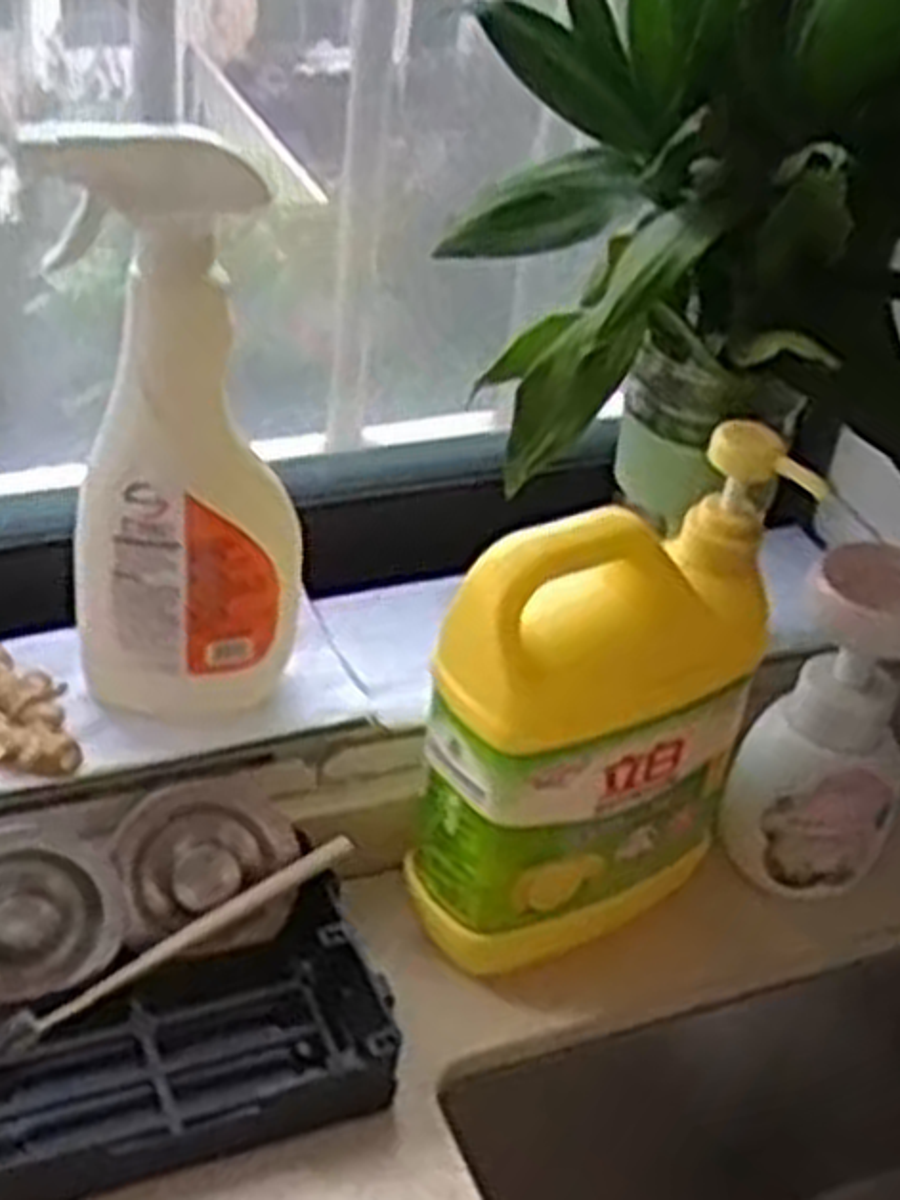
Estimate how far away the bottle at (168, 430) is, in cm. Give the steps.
Edges: (139, 122), (212, 715)
Real size ~ 24.7 cm
Size in the image = sqrt((212 - 139)**2 + (715 - 122)**2) = 597 px
Focal length ~ 1530 px
Distance from the camera = focal length * real size / size in the image = 1530 * 24.7 / 597 = 63.3 cm
